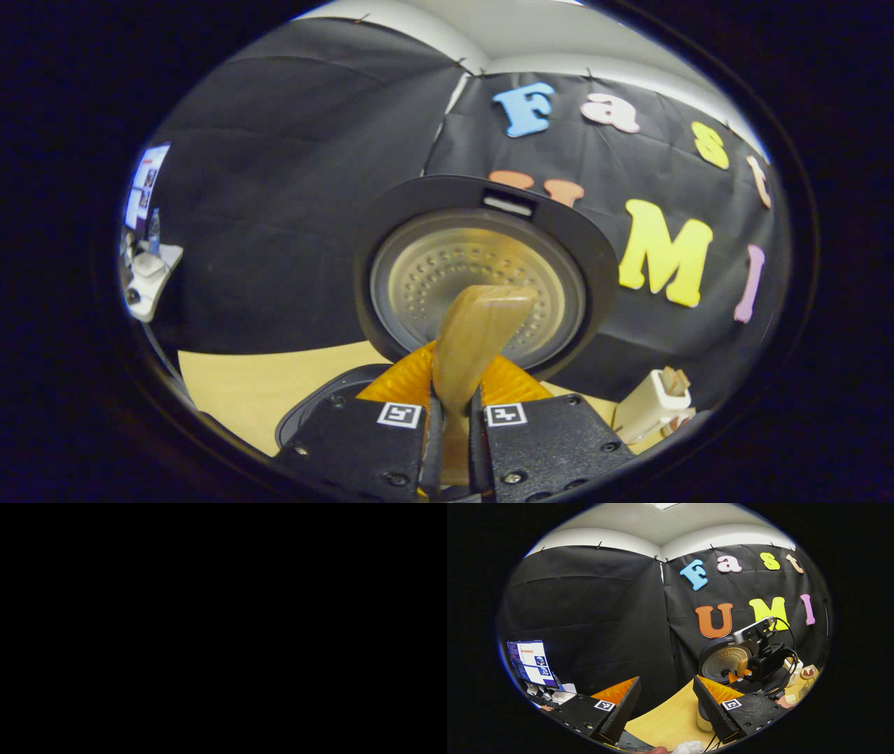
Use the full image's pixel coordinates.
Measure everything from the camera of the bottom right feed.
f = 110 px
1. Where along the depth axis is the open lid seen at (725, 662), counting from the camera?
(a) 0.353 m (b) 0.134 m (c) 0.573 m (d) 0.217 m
a
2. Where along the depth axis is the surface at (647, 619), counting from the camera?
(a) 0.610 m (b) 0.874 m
b
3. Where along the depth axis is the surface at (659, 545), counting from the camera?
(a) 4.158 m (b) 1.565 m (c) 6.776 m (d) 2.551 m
b
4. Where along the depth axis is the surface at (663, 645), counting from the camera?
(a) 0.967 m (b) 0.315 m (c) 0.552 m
a
